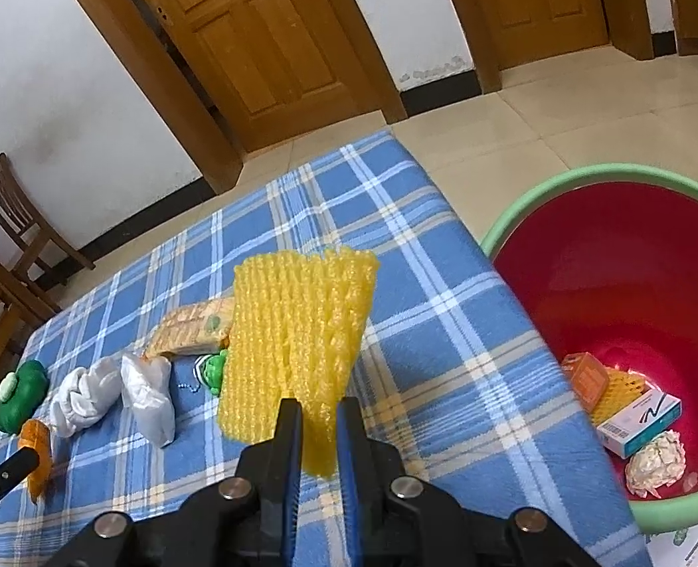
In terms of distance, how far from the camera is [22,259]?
1.606m

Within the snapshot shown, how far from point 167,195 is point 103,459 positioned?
193.7 cm

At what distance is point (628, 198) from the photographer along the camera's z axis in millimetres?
256

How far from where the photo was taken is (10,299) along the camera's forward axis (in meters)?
1.220

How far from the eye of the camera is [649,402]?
12.81 inches

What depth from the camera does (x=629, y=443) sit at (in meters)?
0.296

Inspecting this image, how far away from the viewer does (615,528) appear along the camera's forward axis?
109 millimetres

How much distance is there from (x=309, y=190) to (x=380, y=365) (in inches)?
8.38

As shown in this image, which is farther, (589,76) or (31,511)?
(589,76)

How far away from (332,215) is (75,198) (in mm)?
2182

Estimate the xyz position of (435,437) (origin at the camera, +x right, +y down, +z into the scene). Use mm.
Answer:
(39, 68, 170)

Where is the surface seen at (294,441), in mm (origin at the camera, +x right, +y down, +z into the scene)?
(-13, 39, 94)

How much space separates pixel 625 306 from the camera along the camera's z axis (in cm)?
33.9

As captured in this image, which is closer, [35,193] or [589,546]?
[589,546]

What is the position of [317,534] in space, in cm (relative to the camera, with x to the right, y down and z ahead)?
(-1.2, 11.2, 15.7)

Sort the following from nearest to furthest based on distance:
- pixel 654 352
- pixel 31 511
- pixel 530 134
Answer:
pixel 31 511 < pixel 654 352 < pixel 530 134

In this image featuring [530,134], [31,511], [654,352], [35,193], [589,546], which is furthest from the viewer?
[35,193]

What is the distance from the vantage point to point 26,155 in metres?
1.614

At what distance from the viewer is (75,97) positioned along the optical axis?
1.465 m

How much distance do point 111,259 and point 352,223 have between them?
2.205 meters

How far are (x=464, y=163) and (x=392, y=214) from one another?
111.5cm

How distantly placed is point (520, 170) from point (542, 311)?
0.968m

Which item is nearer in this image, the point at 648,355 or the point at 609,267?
the point at 609,267
